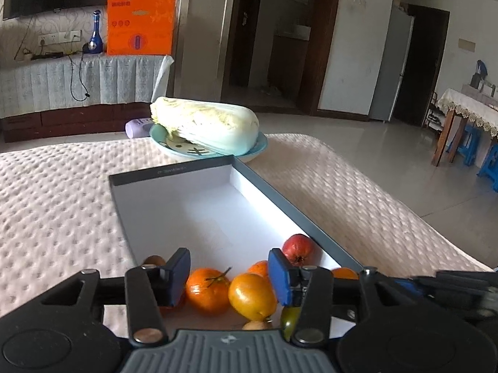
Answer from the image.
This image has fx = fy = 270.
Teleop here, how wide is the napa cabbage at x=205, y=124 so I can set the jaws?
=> My estimate is 77 mm.
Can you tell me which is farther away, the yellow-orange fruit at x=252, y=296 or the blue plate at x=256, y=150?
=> The blue plate is the more distant one.
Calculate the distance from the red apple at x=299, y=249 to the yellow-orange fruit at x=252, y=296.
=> approx 88 mm
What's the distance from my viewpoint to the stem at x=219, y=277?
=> I'd estimate 205 mm.
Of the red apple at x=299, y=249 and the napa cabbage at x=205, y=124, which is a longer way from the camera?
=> The napa cabbage is farther.
